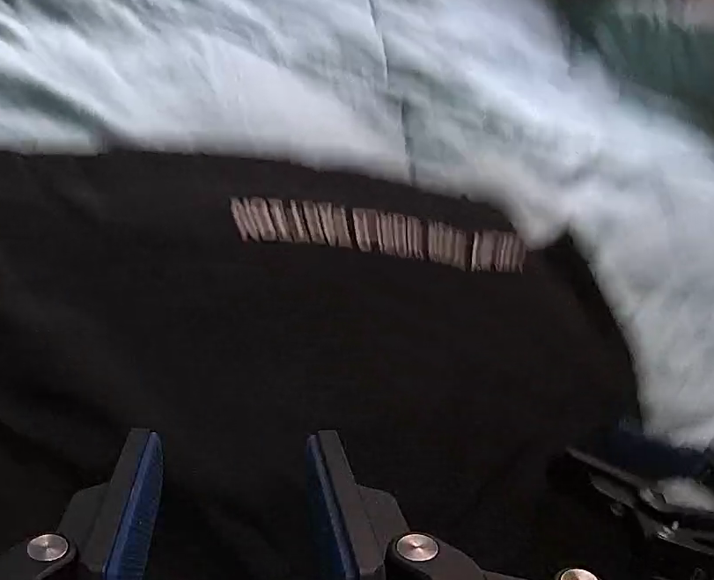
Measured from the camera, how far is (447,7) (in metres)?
0.59

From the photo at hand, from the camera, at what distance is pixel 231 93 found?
37.7 centimetres

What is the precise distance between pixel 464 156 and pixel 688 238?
0.35 m

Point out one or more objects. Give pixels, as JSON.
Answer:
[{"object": "black garment", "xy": [213, 369]}]

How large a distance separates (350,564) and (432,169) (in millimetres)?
431

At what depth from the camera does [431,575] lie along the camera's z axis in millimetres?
74

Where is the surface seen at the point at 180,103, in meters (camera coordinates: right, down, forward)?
(-0.116, -0.129, 0.342)

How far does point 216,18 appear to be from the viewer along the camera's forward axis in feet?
1.33

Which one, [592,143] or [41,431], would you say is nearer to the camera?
[41,431]

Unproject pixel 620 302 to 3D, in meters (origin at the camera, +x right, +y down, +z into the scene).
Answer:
(0.288, 0.011, 0.540)

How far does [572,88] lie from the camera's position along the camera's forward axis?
692 mm

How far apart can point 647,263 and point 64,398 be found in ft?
1.97

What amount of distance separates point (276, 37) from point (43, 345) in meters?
0.36

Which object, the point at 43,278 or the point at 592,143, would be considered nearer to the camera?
the point at 43,278

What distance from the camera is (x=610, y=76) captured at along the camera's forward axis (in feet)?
2.48

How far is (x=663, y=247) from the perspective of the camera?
584 millimetres

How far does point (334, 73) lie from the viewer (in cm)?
46.1
